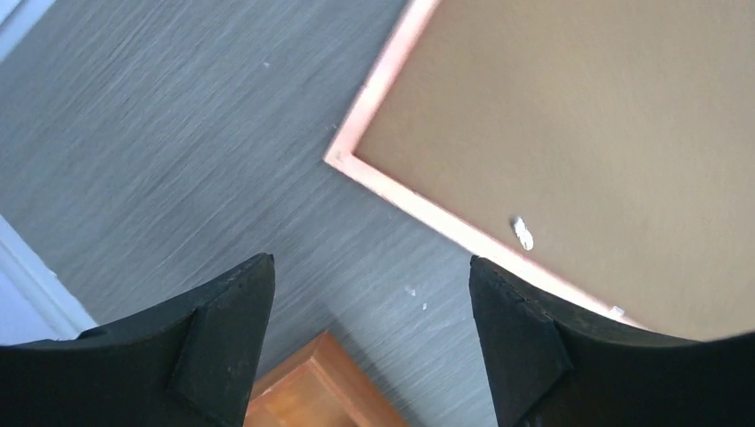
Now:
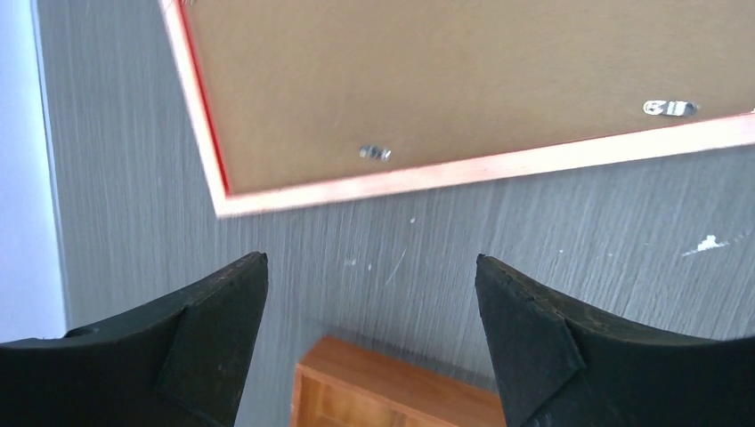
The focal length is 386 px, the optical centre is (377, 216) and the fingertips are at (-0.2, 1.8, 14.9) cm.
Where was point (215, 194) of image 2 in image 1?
[341, 143]
